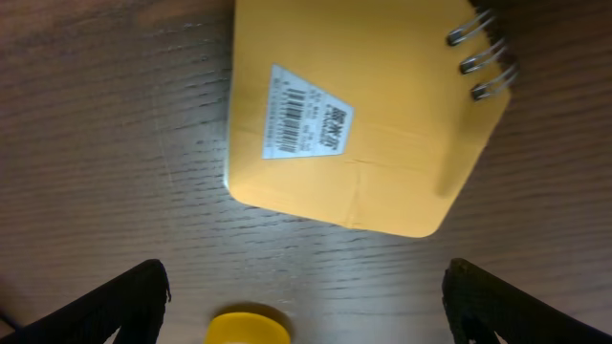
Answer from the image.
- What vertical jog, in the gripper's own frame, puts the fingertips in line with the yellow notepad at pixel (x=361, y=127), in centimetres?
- For the arm to point straight at the yellow notepad at pixel (x=361, y=127), its up/down shift in the gripper frame is 4.4 centimetres up.
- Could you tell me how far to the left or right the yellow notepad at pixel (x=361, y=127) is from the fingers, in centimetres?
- For the yellow notepad at pixel (x=361, y=127): 1.8 centimetres right.
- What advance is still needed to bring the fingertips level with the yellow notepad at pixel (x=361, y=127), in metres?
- Estimated 0.019 metres.
